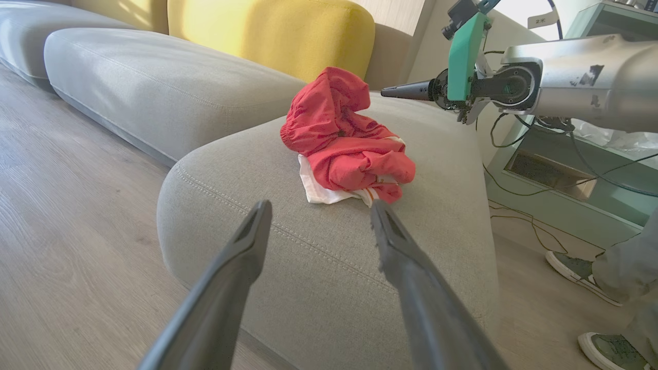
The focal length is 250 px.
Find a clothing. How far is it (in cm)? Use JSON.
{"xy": [344, 143], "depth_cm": 36.7}
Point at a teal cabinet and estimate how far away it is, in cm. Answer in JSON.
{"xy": [566, 169], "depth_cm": 112.0}
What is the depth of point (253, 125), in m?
0.730
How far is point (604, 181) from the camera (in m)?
1.069
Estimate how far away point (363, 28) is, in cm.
102.1
